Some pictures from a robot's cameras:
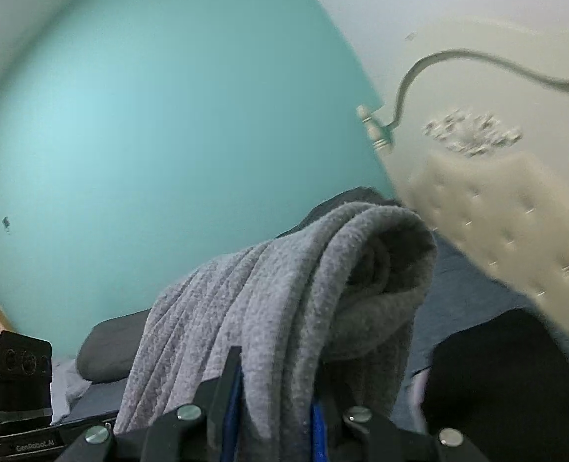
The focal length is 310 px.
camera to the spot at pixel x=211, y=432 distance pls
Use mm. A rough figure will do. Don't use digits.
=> sixty-three millimetres
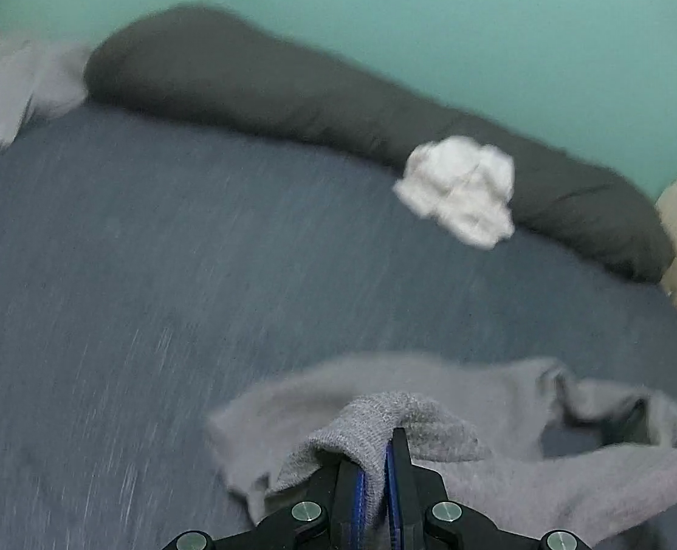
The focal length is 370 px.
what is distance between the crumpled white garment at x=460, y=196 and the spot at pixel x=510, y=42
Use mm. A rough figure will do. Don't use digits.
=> five hundred eighty-two millimetres
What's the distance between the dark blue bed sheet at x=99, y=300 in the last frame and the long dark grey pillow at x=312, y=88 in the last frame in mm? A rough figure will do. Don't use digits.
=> five hundred ninety-seven millimetres
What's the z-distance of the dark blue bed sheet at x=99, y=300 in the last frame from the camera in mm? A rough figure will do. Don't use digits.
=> three hundred forty-eight millimetres
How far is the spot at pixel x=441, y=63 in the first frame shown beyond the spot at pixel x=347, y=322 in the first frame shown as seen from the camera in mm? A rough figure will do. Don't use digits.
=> three hundred ninety-five millimetres
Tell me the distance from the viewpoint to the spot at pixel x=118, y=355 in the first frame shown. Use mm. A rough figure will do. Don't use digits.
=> one thousand two hundred fifty millimetres
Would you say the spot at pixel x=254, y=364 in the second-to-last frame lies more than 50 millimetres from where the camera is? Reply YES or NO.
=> YES
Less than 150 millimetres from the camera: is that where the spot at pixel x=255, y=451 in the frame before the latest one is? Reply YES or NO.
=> YES
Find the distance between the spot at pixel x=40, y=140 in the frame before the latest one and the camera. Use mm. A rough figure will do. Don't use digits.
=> one thousand three hundred twelve millimetres
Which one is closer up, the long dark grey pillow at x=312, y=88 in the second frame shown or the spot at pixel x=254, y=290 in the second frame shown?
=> the spot at pixel x=254, y=290 in the second frame shown
